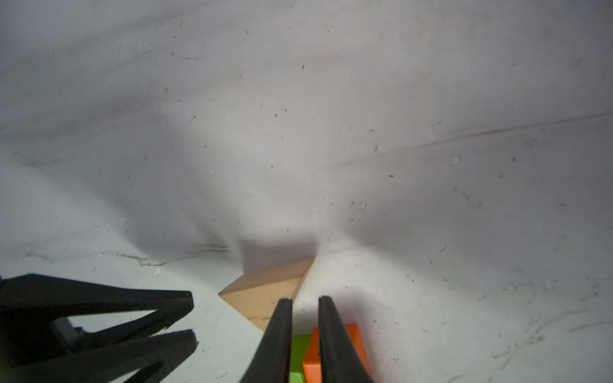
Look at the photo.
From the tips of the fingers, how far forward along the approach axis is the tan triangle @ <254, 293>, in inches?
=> 0.8 inches along the approach axis.
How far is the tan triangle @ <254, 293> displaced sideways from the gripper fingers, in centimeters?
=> For the tan triangle @ <254, 293>: 2.8 centimeters to the left.
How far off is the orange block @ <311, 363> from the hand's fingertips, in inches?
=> I estimate 1.6 inches.
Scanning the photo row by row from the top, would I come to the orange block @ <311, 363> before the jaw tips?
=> No.
